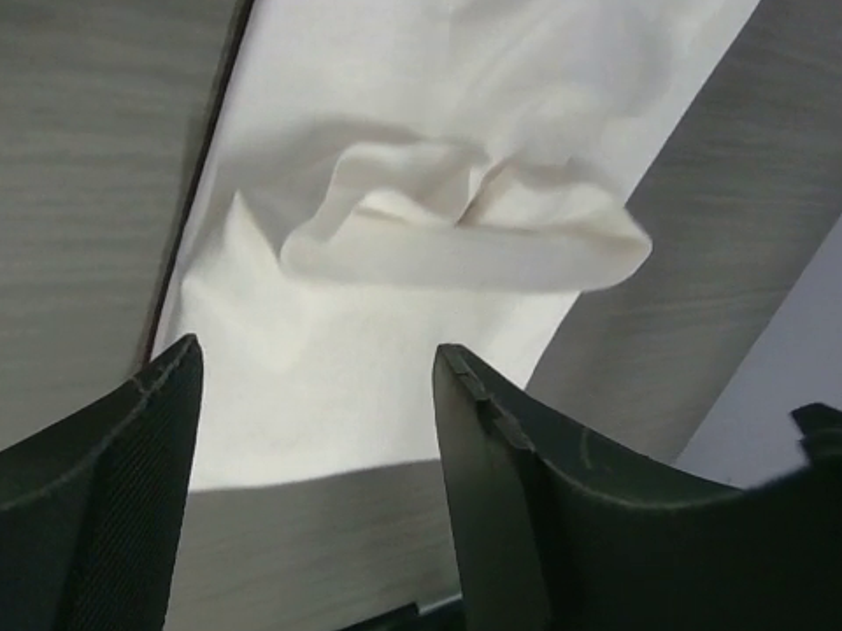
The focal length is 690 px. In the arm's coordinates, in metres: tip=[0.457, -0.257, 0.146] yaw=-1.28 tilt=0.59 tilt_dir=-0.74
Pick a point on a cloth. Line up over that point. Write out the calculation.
Cloth: at (490, 25)
Spot straight below the gripper: (143, 138)
Offset right in the image ≈ 0.146 m
Offset up in the image ≈ 0.022 m
Image right, in the arm's axes = (cos(yaw), sin(yaw)) = (cos(-1.28), sin(-1.28)) = (0.287, -0.958)
Image up, in the arm's axes = (-sin(yaw), cos(yaw)) = (0.958, 0.287)
Move = offset right × image right + offset up × image up = 0.146 × (0.287, -0.958) + 0.022 × (0.958, 0.287) = (0.063, -0.134) m
Target = tip + move = (0.457, -0.257) + (0.063, -0.134) = (0.520, -0.391) m
Distance to move = √(0.063² + (-0.134)²) = 0.148 m
Lined up already (within 0.02 m)? 0.148 ≥ 0.02, so no
